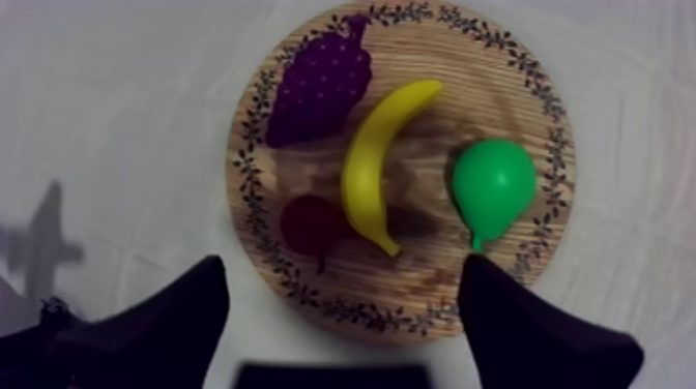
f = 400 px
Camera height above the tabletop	34.4 centimeters
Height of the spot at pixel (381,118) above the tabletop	3.7 centimeters
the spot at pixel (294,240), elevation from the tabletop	3.6 centimeters
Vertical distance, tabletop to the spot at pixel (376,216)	2.8 centimeters
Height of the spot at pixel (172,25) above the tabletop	0.0 centimeters
